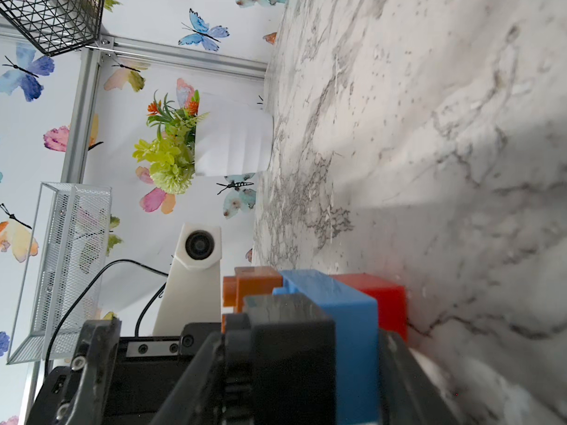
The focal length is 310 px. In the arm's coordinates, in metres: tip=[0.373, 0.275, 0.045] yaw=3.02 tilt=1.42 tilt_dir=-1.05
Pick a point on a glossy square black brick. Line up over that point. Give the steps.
Glossy square black brick: pixel (287, 361)
Spot straight below the gripper: (417, 353)
Gap right in the picture ≈ 0.029 m (as if seen from straight overhead; perspective puts the point's pixel left of the landing spot)
Gap up in the picture ≈ 0.000 m
Picture right, in the arm's axes = (cos(yaw), sin(yaw)) = (cos(3.02), sin(3.02)) = (-0.993, 0.121)
Picture up, in the arm's axes = (-sin(yaw), cos(yaw)) = (-0.121, -0.993)
Move = gap right × picture right + gap up × picture up = 0.029 × (-0.993, 0.121) + 0.000 × (-0.121, -0.993) = (-0.029, 0.004) m
Goal = tip + move = (0.373, 0.275) + (-0.029, 0.004) = (0.344, 0.279) m
Length of the move = √((-0.029)² + 0.004²) = 0.029 m
Lined up already (within 0.02 m)? 0.029 ≥ 0.02, so no
